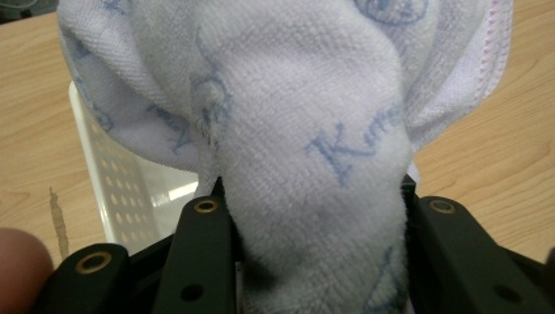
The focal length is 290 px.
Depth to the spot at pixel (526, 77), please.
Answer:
The camera is separated from the spot at pixel (526, 77) by 0.353 m.
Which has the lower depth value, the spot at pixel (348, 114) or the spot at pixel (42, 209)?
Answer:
Depth-wise, of the spot at pixel (348, 114) and the spot at pixel (42, 209), the nearer is the spot at pixel (348, 114).
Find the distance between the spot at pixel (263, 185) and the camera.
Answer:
The spot at pixel (263, 185) has a depth from the camera of 0.067 m.
